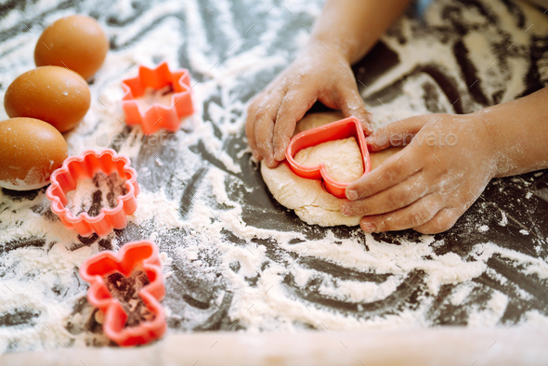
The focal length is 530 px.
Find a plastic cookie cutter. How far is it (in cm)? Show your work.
Pixel: (147, 293)
Edge pixels: (122, 246), (138, 344)
Size in the image = sqrt((138 - 122)**2 + (344 - 246)**2) = 99 px
True size ~ 5.8 cm
Distance from the camera = focal length * true size / size in the image = 530 * 5.8 / 99 = 31.1 cm
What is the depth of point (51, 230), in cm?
34.6
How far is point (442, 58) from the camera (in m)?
0.44
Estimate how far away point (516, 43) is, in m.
0.45
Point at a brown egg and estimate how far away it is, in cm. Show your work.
Pixel: (49, 97)
Edge pixels: (6, 93), (90, 99)
Size in the image = sqrt((90 - 6)**2 + (99 - 93)**2) = 84 px
True size ~ 5.8 cm
Distance from the camera = focal length * true size / size in the image = 530 * 5.8 / 84 = 36.6 cm
